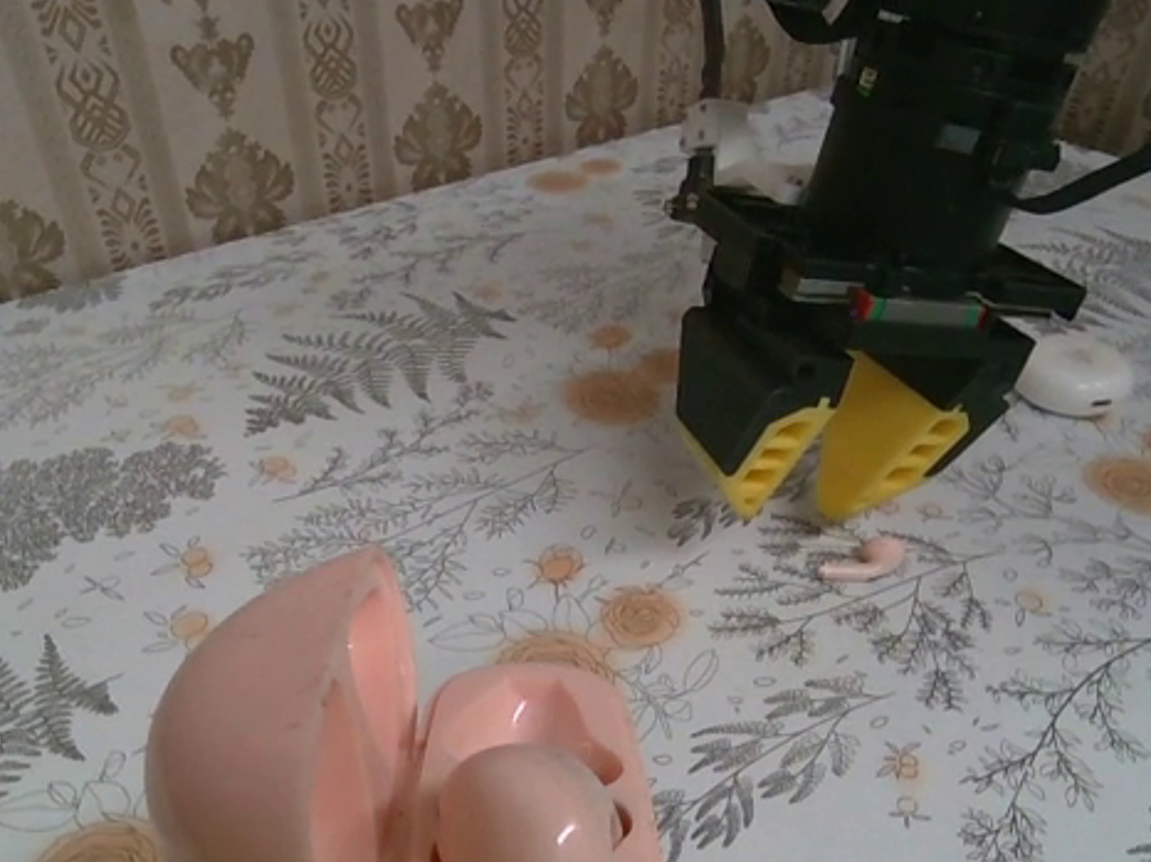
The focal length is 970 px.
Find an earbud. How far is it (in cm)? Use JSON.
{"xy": [529, 821], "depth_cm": 6.5}
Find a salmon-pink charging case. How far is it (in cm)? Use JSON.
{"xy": [297, 774], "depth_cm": 6.3}
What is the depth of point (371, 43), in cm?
57.6
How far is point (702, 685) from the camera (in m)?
0.31
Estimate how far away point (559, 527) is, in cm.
37.5
